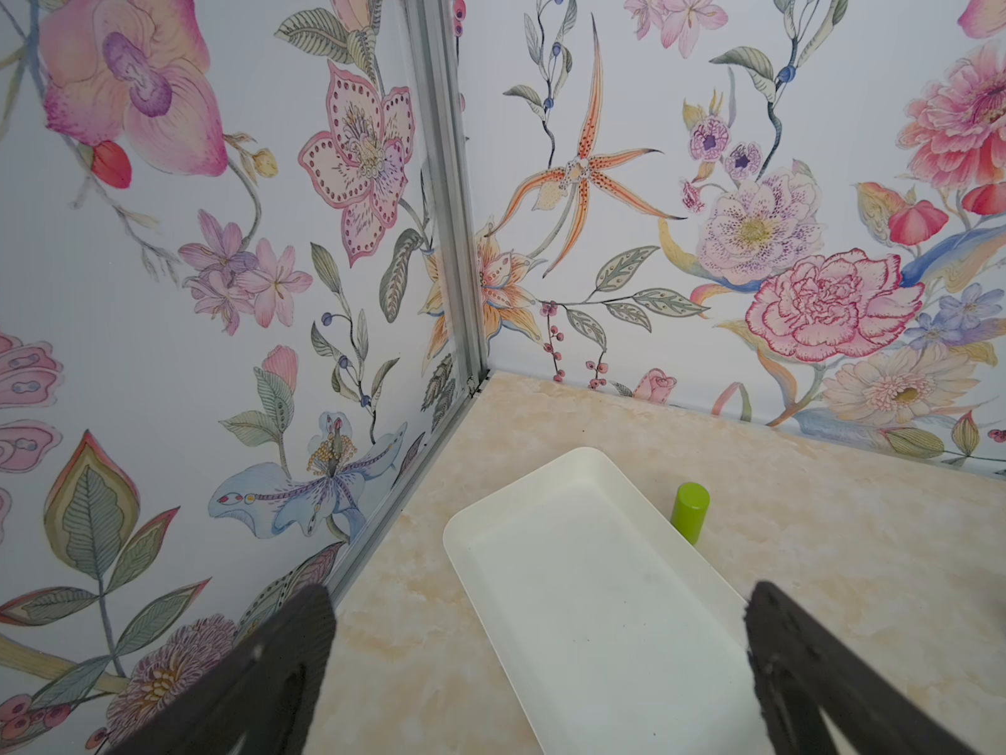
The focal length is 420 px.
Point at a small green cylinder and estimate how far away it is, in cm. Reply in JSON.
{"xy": [691, 504], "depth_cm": 39.2}
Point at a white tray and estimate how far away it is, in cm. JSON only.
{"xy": [612, 617], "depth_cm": 37.1}
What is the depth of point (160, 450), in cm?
27.9
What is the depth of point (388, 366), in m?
0.49
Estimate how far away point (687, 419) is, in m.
0.56
